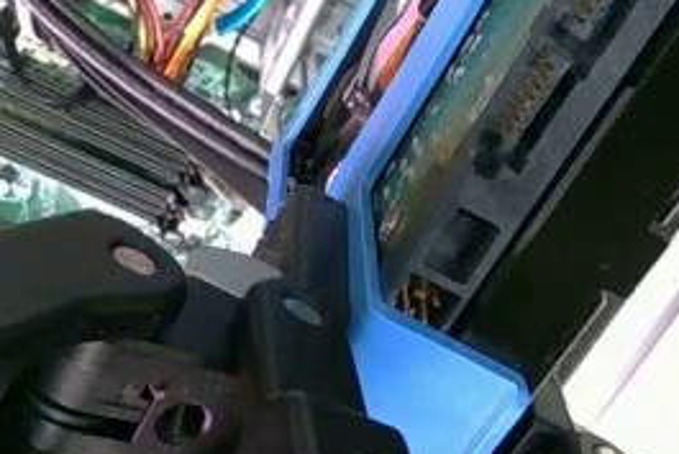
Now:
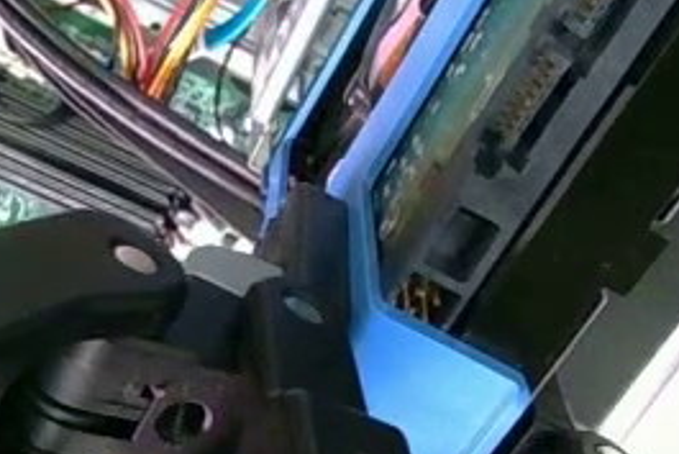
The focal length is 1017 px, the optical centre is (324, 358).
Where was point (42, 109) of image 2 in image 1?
[62, 92]
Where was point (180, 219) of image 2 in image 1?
[191, 195]
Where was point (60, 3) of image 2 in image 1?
out of view
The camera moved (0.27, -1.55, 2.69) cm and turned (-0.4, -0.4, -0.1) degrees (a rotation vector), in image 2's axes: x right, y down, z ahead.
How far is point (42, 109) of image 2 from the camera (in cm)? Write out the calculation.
In image 1: (62, 92)
Lens distortion: small
With the camera's turn undone = (62, 92) rotated by (0.4, 0.4, 0.1) degrees = (70, 84)
Parallax in x = 70 - 42 = 28 px
Pixels from centre = 70 - 324 = -254 px
Depth = (focal length * move right - pixels from centre * move ahead) / parallax = (1017 * 0.27 - (-254) * 2.69) / 28 = (274.59 - (-683.26)) / 28 = 957.85 / 28 = 34.2 cm
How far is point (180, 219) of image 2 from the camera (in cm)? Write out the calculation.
In image 1: (191, 195)
Lens distortion: small
With the camera's turn undone = (191, 195) rotated by (0.4, 0.4, 0.1) degrees = (198, 188)
Parallax in y = 188 - 219 = -31 px
Pixels from centre = 188 - 358 = -170 px
Depth = (focal length * move down - pixels from centre * move ahead) / parallax = (1017 * (-1.55) - (-170) * 2.69) / (-31) = (-1576.35 - (-457.3)) / (-31) = -1119.05 / (-31) = 36.1 cm
